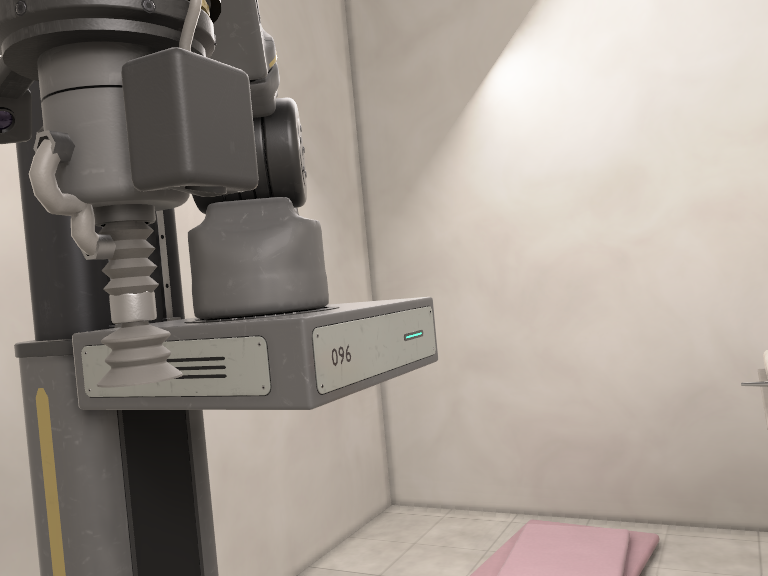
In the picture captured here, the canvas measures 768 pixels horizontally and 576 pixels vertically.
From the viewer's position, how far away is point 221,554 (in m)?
2.186

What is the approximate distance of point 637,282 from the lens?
2.683m

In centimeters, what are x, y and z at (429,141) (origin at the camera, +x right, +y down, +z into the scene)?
(19.9, -64.1, 304.2)

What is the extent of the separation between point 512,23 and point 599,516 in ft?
6.666

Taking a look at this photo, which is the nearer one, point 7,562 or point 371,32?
point 7,562

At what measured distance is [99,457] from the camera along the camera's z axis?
29.46 inches

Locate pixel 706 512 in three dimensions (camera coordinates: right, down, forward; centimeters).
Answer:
(121.2, 84.4, 261.4)

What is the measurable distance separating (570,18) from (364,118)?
0.977m

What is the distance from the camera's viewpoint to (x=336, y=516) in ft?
9.175

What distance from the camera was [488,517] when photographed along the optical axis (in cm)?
294.0

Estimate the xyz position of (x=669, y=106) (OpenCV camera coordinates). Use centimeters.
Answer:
(106.7, -67.8, 259.9)

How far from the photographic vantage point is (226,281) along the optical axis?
67.3 cm

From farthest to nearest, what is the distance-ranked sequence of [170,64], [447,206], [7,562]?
[447,206], [7,562], [170,64]

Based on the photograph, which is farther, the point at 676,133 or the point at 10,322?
the point at 676,133

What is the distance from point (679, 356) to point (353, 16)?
2.033 m

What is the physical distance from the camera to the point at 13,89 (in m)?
0.257

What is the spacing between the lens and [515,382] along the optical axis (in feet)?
9.590

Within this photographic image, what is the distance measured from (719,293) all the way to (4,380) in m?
2.320

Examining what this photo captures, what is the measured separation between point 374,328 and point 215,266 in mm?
168

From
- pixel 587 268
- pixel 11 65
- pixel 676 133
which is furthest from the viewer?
pixel 587 268

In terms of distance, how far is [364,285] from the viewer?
3155 mm

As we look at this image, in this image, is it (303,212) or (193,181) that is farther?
(303,212)

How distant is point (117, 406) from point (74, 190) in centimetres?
55.3
